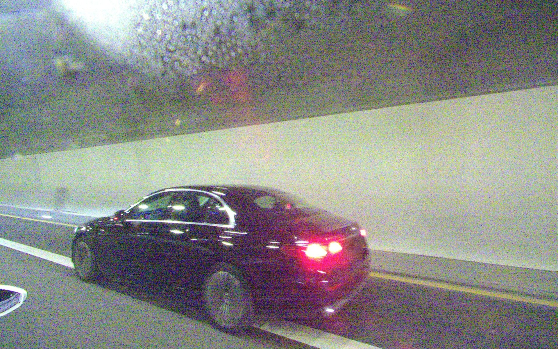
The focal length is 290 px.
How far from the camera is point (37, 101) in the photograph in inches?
506

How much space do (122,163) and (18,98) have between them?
6.66 metres

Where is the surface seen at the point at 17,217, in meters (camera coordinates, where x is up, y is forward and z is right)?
(-1.57, 12.53, -11.50)

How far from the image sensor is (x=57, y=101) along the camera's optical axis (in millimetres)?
12103

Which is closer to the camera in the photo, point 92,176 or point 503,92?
point 503,92

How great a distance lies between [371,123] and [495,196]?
8.80 feet

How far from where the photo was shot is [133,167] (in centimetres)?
1140

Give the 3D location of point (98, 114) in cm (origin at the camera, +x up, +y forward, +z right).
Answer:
(249, 1130, -718)

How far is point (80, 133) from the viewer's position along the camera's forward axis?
12.7 m

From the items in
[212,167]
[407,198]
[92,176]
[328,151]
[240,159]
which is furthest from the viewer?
[92,176]

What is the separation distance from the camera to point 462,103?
5425mm

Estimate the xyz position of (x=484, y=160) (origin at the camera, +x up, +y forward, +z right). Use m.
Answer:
(0.34, 5.41, 3.89)

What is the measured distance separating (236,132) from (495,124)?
608 cm

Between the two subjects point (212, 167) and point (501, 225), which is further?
point (212, 167)

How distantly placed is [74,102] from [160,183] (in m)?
5.17

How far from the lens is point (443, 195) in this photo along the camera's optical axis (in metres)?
5.75

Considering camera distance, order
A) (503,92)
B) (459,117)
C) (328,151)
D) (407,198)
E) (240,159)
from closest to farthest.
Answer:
(503,92)
(459,117)
(407,198)
(328,151)
(240,159)

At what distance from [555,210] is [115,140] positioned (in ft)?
43.8

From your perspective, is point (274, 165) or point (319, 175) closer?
point (319, 175)

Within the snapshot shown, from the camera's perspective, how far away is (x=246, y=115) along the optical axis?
7965 millimetres

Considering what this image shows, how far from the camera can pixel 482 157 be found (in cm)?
542

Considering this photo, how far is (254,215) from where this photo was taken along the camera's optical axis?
2928mm

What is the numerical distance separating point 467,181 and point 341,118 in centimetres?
283
